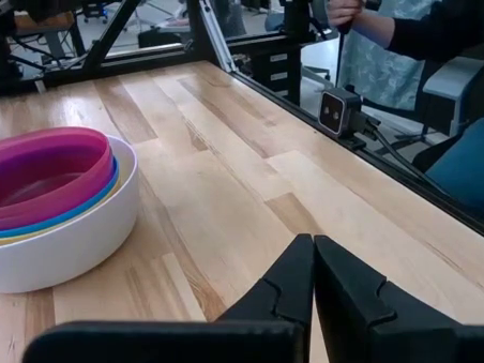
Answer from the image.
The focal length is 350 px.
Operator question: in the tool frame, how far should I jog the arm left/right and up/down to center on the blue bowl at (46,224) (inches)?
Left by 6.6 inches, down by 1.6 inches

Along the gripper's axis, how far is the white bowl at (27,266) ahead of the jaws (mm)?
101 millimeters

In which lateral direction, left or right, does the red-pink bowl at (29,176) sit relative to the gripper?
Left

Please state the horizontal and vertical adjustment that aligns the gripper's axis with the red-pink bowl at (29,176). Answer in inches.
Left by 9.4 inches, down by 1.3 inches

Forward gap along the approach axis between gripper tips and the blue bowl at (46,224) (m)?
0.113 meters

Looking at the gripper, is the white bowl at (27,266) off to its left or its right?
Left

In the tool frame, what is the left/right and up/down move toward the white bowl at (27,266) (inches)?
Left by 7.0 inches, down by 2.6 inches

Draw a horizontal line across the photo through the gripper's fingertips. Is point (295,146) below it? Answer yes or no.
No

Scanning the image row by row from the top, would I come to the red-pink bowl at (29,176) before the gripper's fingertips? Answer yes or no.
Yes

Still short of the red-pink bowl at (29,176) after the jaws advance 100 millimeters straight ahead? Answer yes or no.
Yes

